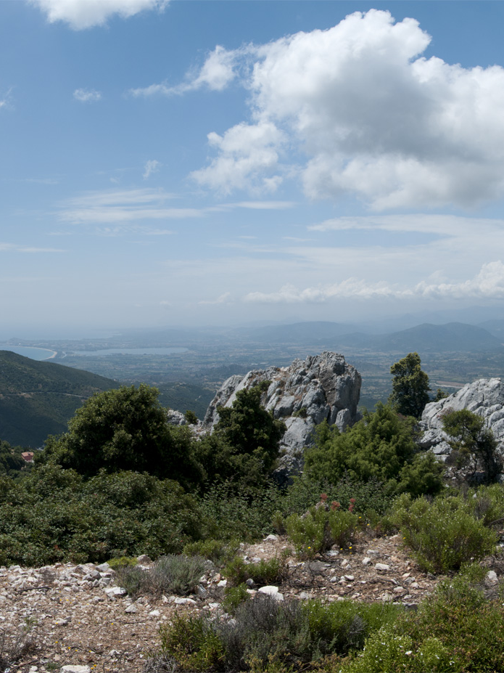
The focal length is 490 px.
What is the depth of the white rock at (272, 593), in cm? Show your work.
Opposite edges: (259, 588), (283, 599)
True span ≈ 33.3 cm
Span in the image = √((283 − 259)² + (599 − 588)²) = 26 px
Depth = focal length × true span / span in the image = 490 × 33.3 / 26 = 627.6 cm
